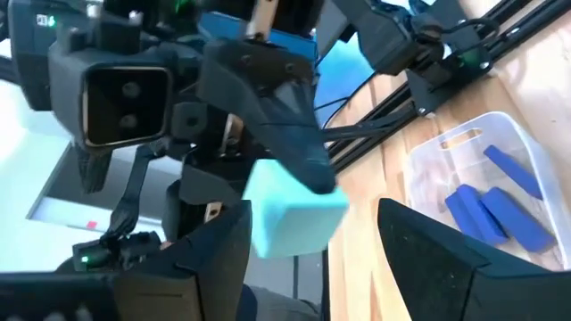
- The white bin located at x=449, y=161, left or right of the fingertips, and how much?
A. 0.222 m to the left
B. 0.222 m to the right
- B.
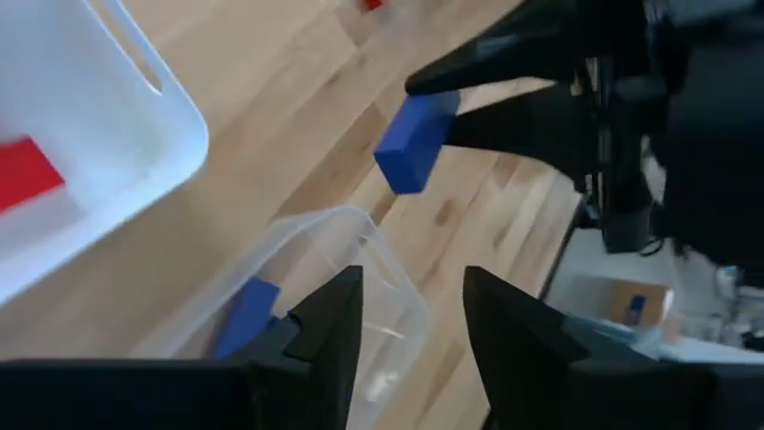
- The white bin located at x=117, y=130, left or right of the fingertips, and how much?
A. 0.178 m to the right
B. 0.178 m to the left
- B.
